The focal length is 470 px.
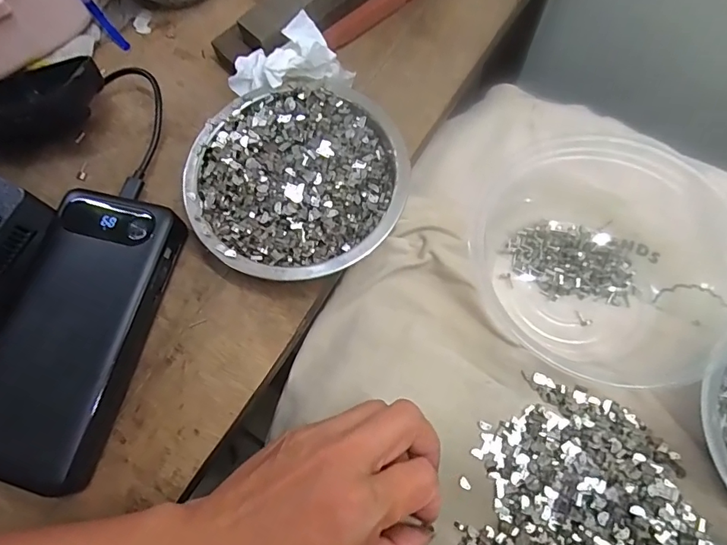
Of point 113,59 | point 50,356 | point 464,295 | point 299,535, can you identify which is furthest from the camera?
point 113,59

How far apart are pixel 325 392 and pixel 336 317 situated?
0.046 meters

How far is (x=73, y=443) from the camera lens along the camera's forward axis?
22.2cm

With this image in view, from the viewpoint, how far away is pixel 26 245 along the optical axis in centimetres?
25.6

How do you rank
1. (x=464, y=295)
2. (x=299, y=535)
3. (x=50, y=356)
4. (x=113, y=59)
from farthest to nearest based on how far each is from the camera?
(x=113, y=59), (x=464, y=295), (x=50, y=356), (x=299, y=535)

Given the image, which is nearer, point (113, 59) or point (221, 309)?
point (221, 309)

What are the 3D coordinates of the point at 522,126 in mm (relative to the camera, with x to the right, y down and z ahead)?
(110, -102, 335)

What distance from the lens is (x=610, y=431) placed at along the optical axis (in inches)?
10.14

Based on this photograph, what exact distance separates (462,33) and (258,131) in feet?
0.514

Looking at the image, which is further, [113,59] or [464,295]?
[113,59]

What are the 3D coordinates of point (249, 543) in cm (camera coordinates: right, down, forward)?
(-4.6, 10.8, 18.5)

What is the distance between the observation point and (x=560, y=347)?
28.0 cm

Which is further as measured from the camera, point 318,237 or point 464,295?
point 464,295

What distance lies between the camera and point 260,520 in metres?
0.191

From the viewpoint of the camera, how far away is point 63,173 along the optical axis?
0.296 metres

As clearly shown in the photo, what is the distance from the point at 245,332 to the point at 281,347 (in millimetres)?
22

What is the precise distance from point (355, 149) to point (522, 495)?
0.671 ft

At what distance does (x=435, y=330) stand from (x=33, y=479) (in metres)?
0.219

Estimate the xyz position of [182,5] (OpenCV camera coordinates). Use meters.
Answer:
(-0.132, -0.193, 0.335)

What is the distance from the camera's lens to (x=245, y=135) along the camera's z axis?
0.271m

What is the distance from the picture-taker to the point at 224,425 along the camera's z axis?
243 millimetres

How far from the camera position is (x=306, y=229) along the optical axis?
0.841ft

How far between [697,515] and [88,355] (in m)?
0.315
